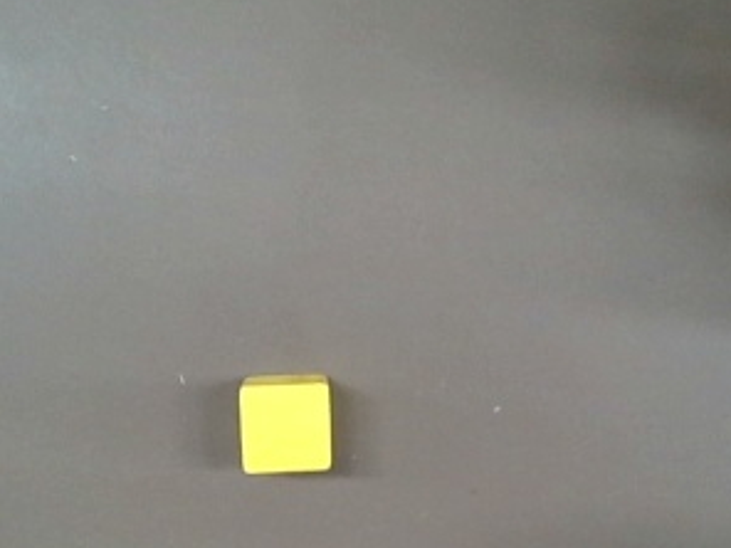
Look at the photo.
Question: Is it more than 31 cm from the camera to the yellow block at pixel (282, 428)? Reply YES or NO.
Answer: YES

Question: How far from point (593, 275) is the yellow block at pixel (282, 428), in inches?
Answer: 8.2 in

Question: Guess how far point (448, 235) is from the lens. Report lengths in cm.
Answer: 57.4 cm

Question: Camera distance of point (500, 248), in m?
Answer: 0.575 m

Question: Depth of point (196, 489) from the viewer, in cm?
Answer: 57.3 cm

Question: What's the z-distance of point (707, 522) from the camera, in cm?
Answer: 58.2 cm

